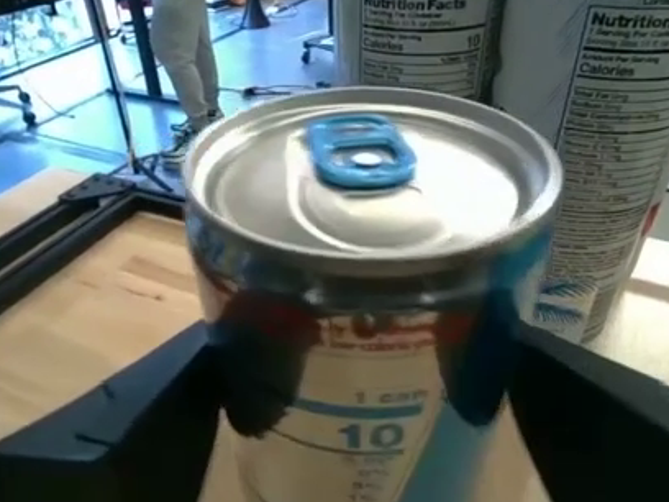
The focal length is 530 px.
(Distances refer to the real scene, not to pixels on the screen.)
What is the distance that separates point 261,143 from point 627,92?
4.17 inches

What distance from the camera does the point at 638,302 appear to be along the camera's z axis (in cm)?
24.7

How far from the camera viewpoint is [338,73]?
0.585ft

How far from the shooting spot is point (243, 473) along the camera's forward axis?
10.3 centimetres

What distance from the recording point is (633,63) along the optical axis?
137 mm

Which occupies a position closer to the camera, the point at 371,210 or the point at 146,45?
the point at 371,210

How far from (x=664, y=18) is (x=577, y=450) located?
0.359ft

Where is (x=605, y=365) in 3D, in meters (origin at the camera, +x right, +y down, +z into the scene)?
(0.042, 0.018, 0.083)

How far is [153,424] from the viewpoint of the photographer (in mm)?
68

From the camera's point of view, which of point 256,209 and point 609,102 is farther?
point 609,102

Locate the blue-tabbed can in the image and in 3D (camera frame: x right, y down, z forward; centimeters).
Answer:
(368, 199), at (0.5, -0.8, 7.9)

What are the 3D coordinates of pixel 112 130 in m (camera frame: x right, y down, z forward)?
(-1.193, -0.647, 2.819)

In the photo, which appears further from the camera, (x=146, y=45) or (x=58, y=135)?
(x=146, y=45)

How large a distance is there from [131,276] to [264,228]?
18.32 inches

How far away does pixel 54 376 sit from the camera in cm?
40.5

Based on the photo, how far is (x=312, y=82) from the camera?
3328 mm

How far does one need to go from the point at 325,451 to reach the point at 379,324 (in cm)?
2.8

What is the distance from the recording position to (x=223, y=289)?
0.08m
